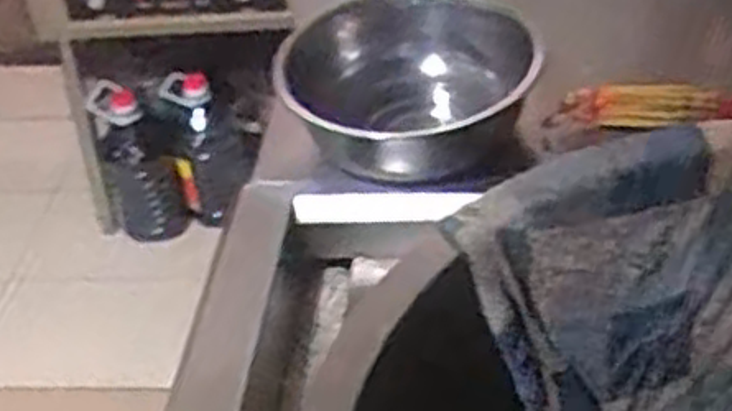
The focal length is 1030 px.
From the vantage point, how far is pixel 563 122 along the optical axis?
3.367 ft

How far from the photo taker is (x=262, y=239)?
107.1 cm

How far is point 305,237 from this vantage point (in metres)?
1.036

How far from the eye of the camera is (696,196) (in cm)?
81.2

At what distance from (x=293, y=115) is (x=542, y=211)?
1.030 ft

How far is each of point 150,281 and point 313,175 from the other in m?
1.335

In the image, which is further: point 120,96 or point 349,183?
point 120,96

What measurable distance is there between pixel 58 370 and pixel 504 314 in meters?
1.867

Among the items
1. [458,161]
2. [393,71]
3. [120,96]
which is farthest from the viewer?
[120,96]

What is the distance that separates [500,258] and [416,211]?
241 millimetres

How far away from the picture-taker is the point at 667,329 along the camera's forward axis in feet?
2.837

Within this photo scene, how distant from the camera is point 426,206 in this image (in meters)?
0.996

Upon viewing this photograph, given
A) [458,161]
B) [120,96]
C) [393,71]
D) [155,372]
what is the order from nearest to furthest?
[458,161], [393,71], [120,96], [155,372]

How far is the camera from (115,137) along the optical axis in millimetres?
2109

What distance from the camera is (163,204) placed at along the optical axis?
217.6 centimetres

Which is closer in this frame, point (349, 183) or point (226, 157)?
point (349, 183)

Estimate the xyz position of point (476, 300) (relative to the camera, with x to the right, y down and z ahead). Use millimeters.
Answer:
(83, 71, 775)

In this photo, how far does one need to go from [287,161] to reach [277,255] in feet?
0.327

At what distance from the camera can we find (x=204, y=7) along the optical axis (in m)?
1.808

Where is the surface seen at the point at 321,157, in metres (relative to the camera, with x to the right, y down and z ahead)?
(-0.044, -0.048, 1.012)

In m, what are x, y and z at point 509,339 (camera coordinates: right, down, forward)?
(0.110, 0.104, 0.795)

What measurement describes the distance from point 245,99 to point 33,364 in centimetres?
90.4
